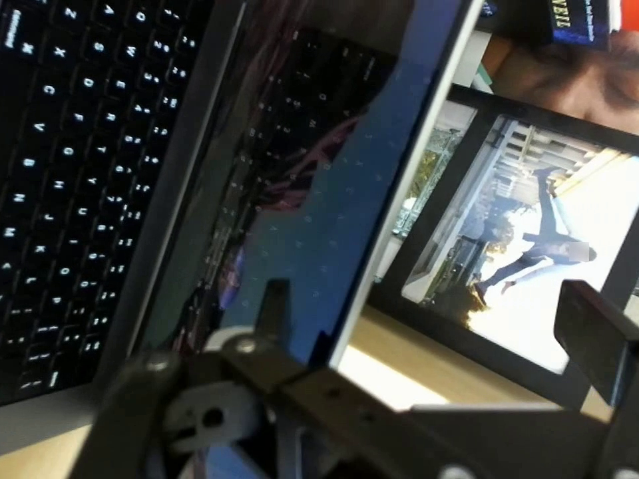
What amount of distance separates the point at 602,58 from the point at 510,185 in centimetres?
15.7

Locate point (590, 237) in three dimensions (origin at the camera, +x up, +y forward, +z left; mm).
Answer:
(1, 316, -177)

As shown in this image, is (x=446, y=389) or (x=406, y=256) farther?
(x=406, y=256)

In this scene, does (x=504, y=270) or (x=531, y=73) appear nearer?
(x=504, y=270)

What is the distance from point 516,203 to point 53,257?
0.295m

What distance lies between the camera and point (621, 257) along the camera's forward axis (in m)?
0.305

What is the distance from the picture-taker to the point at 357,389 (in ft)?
0.305

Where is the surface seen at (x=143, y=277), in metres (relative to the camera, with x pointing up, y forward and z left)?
(-0.026, 0.331, 0.118)

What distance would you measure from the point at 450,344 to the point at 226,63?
0.755 ft

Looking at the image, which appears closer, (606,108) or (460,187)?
(460,187)

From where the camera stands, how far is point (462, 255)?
337 millimetres

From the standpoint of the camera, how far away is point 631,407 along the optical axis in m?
0.087

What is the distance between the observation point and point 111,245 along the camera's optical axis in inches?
11.85

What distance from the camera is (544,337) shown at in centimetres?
30.0

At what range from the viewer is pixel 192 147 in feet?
1.059

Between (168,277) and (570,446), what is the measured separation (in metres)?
0.292

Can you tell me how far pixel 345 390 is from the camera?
0.092 m
